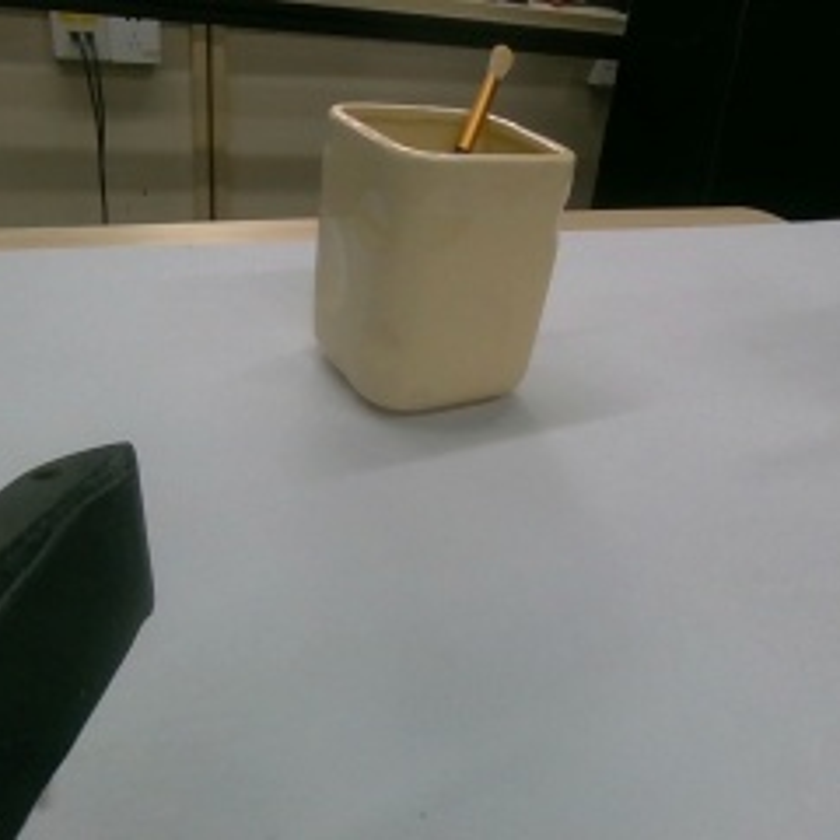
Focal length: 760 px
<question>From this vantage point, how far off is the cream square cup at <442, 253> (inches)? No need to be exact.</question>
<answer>About 11 inches</answer>
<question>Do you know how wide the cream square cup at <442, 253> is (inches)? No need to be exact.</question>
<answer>About 4 inches</answer>
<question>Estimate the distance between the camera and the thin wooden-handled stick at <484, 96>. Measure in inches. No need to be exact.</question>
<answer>About 13 inches</answer>
